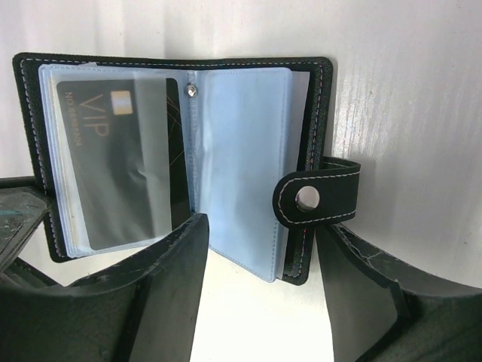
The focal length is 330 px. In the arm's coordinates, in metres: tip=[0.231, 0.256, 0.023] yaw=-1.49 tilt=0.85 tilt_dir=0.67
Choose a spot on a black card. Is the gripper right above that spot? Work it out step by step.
Black card: at (99, 105)
Where the gripper would land: (261, 218)
Error right in the picture: about -0.067 m
Error up in the picture: about 0.051 m
Picture right, in the arm's axes = (cos(yaw), sin(yaw)) = (cos(-1.49), sin(-1.49)) = (0.081, -0.997)
Picture up, in the arm's axes = (-sin(yaw), cos(yaw)) = (0.997, 0.081)
Move = error right * picture right + error up * picture up = -0.067 * (0.081, -0.997) + 0.051 * (0.997, 0.081) = (0.045, 0.071) m
New position = tip + move = (0.231, 0.256) + (0.045, 0.071) = (0.276, 0.327) m
Length of the move = sqrt(0.045^2 + 0.071^2) = 0.084 m
Lined up (within 0.02 m)? 0.084 >= 0.02, so no
